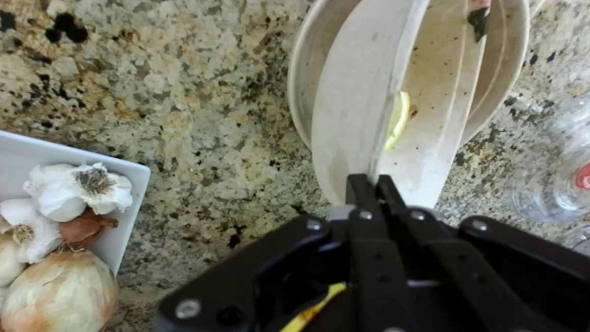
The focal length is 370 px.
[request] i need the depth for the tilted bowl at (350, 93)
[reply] Roughly 18.0 centimeters.
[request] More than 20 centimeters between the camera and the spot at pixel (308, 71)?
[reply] yes
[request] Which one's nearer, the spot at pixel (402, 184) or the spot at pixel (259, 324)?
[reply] The spot at pixel (259, 324), it seems.
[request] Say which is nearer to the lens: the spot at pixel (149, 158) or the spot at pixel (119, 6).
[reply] The closer one is the spot at pixel (119, 6).
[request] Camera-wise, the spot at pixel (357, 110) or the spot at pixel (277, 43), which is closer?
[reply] Looks like the spot at pixel (357, 110).
